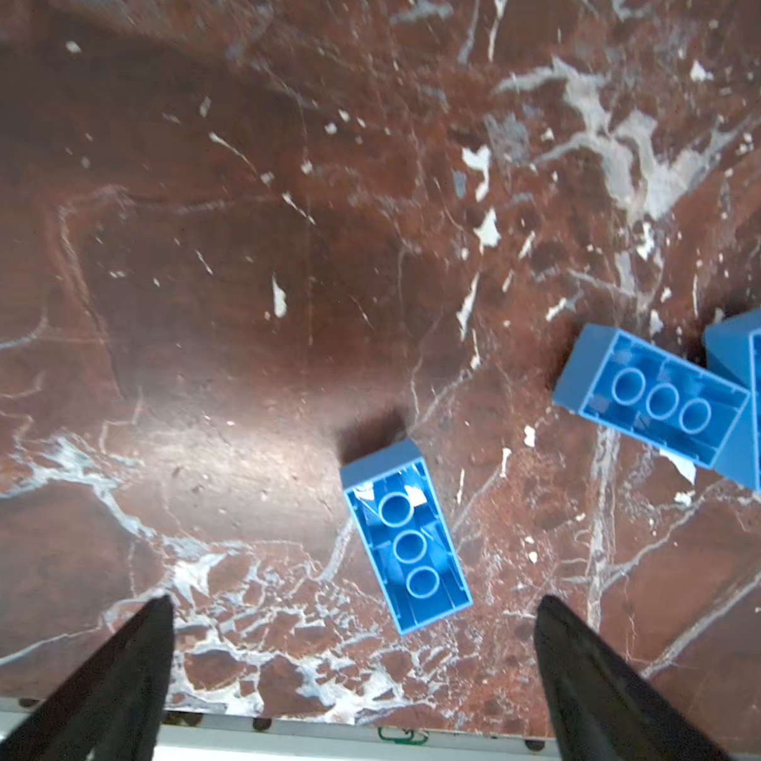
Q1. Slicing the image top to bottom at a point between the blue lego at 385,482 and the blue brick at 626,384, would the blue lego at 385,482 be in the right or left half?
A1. left

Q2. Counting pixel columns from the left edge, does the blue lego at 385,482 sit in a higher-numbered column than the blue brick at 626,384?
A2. no

